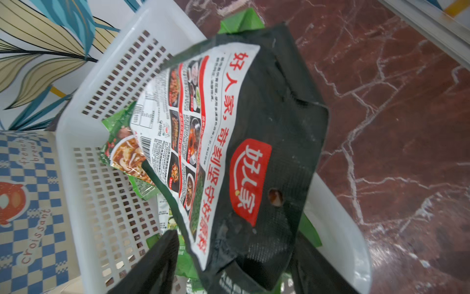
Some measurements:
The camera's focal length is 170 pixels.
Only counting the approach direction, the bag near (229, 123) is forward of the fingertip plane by 1.5 inches.
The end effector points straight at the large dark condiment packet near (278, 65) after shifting 1.0 inches to the right and 3.3 inches up.
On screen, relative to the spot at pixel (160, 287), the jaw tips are higher.
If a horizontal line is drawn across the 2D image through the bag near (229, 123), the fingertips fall below it.
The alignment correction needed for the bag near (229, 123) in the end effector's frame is 0.1 inches to the left and 2.0 inches up.
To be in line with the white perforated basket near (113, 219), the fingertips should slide 6.7 inches to the left.
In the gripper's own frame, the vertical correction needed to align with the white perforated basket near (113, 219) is 4.2 inches down.
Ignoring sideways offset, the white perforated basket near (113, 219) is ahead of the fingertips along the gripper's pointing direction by 4.0 inches.
